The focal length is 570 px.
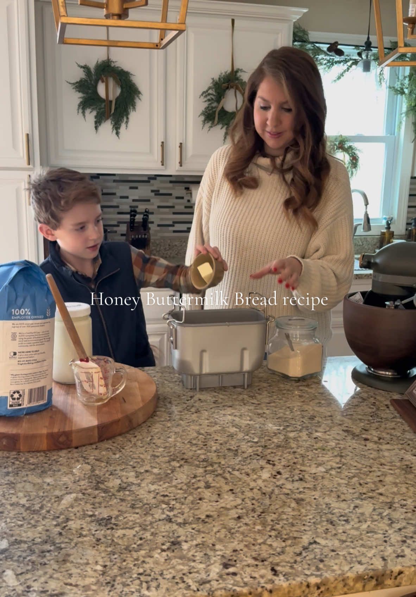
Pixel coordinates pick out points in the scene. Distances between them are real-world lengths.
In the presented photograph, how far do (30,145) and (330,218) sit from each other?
159 cm

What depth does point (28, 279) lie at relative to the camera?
3.34 ft

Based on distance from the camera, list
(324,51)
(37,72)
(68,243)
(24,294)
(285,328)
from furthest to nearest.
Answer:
1. (324,51)
2. (37,72)
3. (68,243)
4. (285,328)
5. (24,294)

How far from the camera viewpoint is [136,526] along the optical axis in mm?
784

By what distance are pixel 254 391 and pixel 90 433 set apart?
0.41 meters

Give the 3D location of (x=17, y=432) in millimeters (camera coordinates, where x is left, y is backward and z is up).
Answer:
(325, -979, -229)

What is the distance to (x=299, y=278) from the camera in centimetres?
155

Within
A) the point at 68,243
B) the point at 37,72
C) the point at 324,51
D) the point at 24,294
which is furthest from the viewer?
the point at 324,51

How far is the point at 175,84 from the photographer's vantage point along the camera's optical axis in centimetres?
291

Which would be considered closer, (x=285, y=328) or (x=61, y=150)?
(x=285, y=328)

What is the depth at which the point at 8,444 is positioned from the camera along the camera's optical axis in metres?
0.98

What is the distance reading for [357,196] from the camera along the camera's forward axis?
3.72 metres

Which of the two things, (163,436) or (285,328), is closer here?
(163,436)

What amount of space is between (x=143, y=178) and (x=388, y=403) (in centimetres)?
241

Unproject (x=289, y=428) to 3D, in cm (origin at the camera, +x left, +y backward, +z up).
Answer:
(-16, -110, -25)

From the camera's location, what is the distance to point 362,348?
130 centimetres

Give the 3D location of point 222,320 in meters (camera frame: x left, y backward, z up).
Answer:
(-0.03, -1.32, -0.05)

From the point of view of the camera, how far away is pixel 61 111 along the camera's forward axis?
2.82m

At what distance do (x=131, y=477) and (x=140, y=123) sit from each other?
2.32 m

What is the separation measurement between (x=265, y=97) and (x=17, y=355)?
1.12 metres

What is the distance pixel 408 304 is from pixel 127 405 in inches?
26.6

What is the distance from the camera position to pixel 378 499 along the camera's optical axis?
0.87m

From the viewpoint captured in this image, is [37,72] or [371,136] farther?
[371,136]
